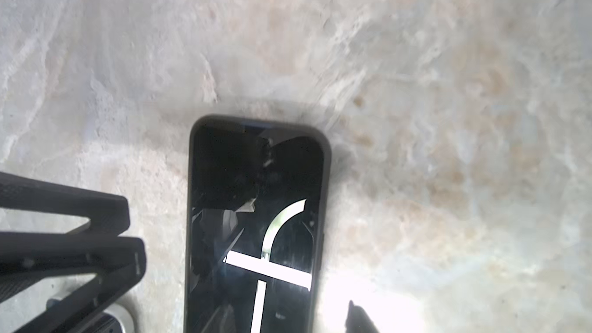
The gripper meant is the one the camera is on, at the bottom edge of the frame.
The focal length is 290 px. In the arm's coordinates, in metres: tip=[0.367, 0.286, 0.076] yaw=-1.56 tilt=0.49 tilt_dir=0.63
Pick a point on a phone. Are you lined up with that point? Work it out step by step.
Phone: pixel (257, 163)
Where the gripper would land: (321, 251)
Error right in the image: about -0.033 m
Error up in the image: about 0.042 m
Image right, in the arm's axes = (cos(yaw), sin(yaw)) = (cos(-1.56), sin(-1.56)) = (0.011, -1.000)
Image up, in the arm's axes = (-sin(yaw), cos(yaw)) = (1.000, 0.011)
Move = error right * image right + error up * image up = -0.033 * (0.011, -1.000) + 0.042 * (1.000, 0.011) = (0.042, 0.033) m
Target = tip + move = (0.367, 0.286) + (0.042, 0.033) = (0.409, 0.319) m
Distance to move = sqrt(0.042^2 + 0.033^2) = 0.053 m
Lined up (within 0.02 m)? 0.053 >= 0.02, so no
